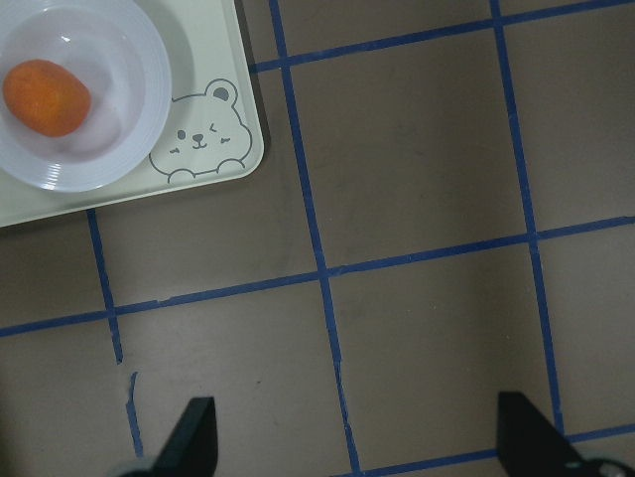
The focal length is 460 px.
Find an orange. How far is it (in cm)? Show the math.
Position in the image: (43, 93)
Edge pixels: (25, 124), (66, 69)
Apparent size = sqrt((66 - 25)^2 + (124 - 69)^2) = 69 px
True size: about 7.0 cm
Distance from the camera = focal length * true size / apparent size = 460 * 7.0 / 69 = 46.7 cm
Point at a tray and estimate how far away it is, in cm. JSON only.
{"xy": [210, 141], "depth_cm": 51.1}
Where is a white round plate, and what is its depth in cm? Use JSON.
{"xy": [104, 40], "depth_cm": 50.2}
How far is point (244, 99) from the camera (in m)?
0.508
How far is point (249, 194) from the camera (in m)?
0.517
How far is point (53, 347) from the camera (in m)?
0.525
